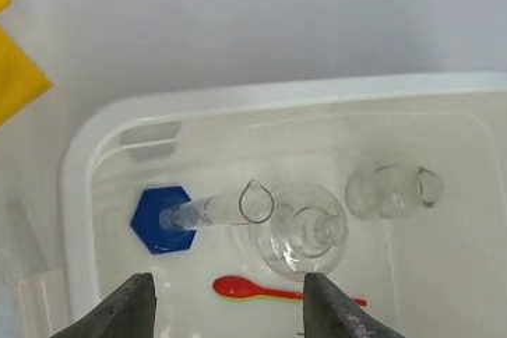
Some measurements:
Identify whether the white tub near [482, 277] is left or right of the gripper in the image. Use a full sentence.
To reach the white tub, the hand has to go right.
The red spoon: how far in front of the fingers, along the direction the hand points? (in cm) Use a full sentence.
The approach-axis offset between the TCP and the red spoon is 16 cm.
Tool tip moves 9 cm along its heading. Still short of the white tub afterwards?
yes
